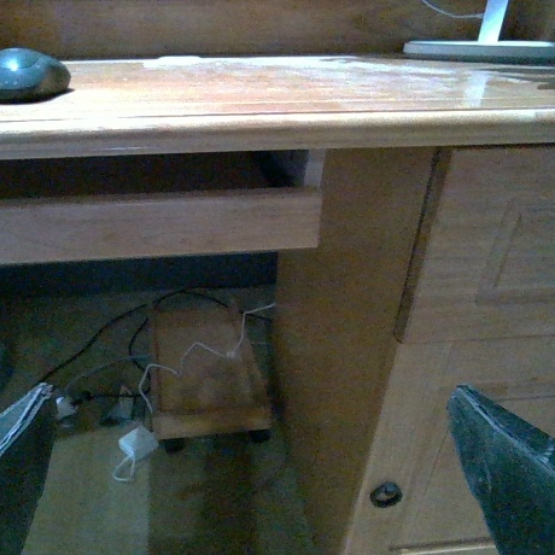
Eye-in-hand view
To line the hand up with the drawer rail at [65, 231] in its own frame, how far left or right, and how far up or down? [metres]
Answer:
left by 0.116 m; down by 0.068 m
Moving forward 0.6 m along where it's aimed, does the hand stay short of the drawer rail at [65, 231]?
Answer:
no
